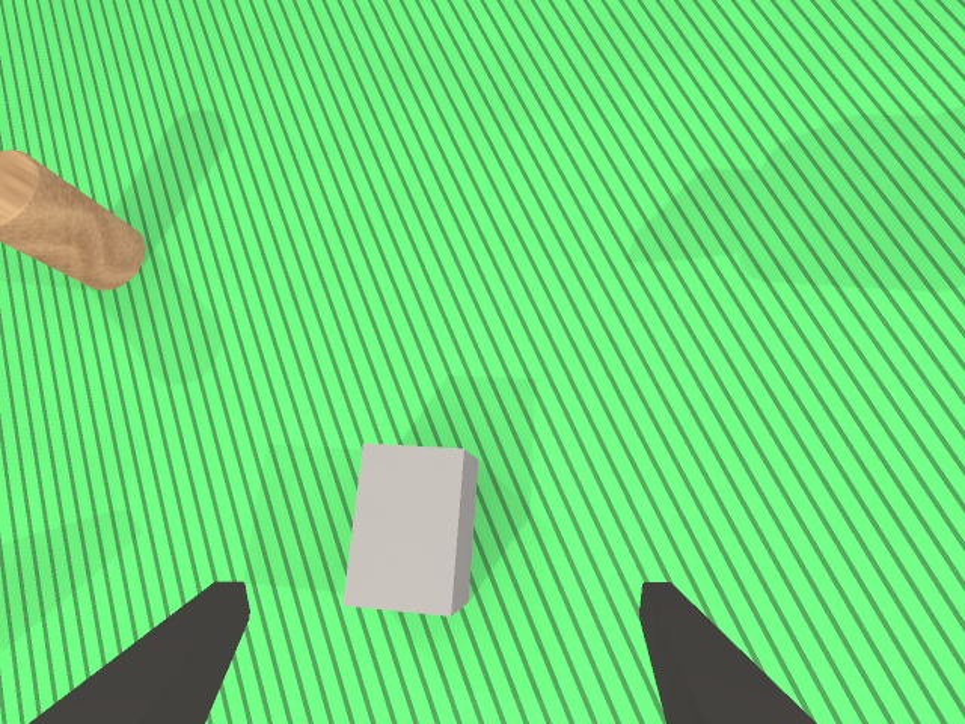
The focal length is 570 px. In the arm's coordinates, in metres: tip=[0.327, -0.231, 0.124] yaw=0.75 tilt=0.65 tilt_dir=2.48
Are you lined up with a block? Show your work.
Block: at (412, 530)
Going straight down, the gripper lands at: (508, 559)
Gap right in the picture ≈ -0.033 m
Gap up in the picture ≈ 0.012 m
Picture right, in the arm's axes = (cos(yaw), sin(yaw)) = (cos(0.75), sin(0.75)) = (0.732, 0.682)
Picture up, in the arm's axes = (-sin(yaw), cos(yaw)) = (-0.682, 0.732)
Move = gap right × picture right + gap up × picture up = -0.033 × (0.732, 0.682) + 0.012 × (-0.682, 0.732) = (-0.032, -0.014) m
New position = tip + move = (0.327, -0.231) + (-0.032, -0.014) = (0.295, -0.245) m
Length of the move = √((-0.032)² + (-0.014)²) = 0.035 m
Lined up (within 0.02 m)? 0.035 ≥ 0.02, so no
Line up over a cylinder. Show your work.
Cylinder: at (64, 225)
Going straight down, the gripper lands at: (508, 559)
Gap right in the picture ≈ -0.201 m
Gap up in the picture ≈ 0.148 m
Picture right, in the arm's axes = (cos(yaw), sin(yaw)) = (cos(0.75), sin(0.75)) = (0.732, 0.682)
Picture up, in the arm's axes = (-sin(yaw), cos(yaw)) = (-0.682, 0.732)
Move = gap right × picture right + gap up × picture up = -0.201 × (0.732, 0.682) + 0.148 × (-0.682, 0.732) = (-0.248, -0.029) m
New position = tip + move = (0.327, -0.231) + (-0.248, -0.029) = (0.079, -0.260) m
Length of the move = √((-0.248)² + (-0.029)²) = 0.250 m
Lined up before the move (within 0.02 m)? 0.250 ≥ 0.02, so no
